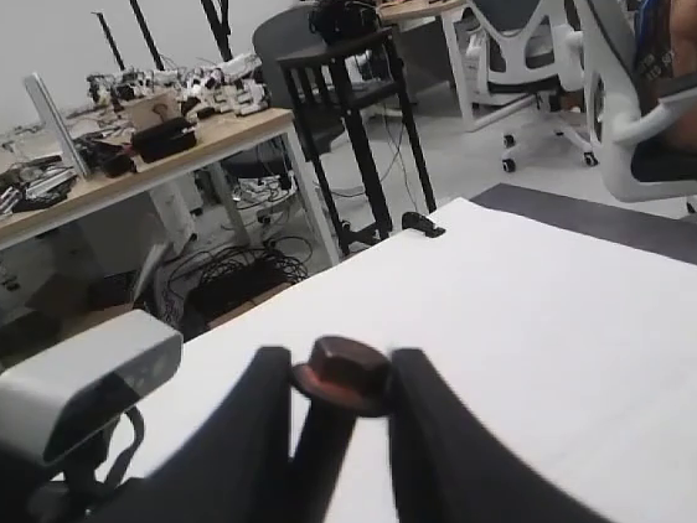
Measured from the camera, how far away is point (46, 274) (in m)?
2.338

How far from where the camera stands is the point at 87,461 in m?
0.211

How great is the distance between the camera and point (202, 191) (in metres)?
3.573

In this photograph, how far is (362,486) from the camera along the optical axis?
0.428 metres

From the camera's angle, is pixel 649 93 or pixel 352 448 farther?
pixel 649 93

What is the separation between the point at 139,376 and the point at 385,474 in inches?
10.51

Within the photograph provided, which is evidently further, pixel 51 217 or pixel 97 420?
pixel 51 217

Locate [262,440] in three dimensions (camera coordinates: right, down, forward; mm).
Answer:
(-12, 24, 85)

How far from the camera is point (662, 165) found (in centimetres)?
141.0

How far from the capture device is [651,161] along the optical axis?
1.423 meters

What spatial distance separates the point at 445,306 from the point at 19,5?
3590mm

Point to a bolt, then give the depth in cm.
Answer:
(340, 372), 11.7 cm

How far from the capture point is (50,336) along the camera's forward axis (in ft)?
6.087

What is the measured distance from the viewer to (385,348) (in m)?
0.564

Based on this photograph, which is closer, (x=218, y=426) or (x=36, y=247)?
(x=218, y=426)

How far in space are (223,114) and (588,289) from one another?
5.455ft

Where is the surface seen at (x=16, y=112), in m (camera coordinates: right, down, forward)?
(-1.887, -0.851, 3.438)

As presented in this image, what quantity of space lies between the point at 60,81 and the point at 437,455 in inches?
155.05
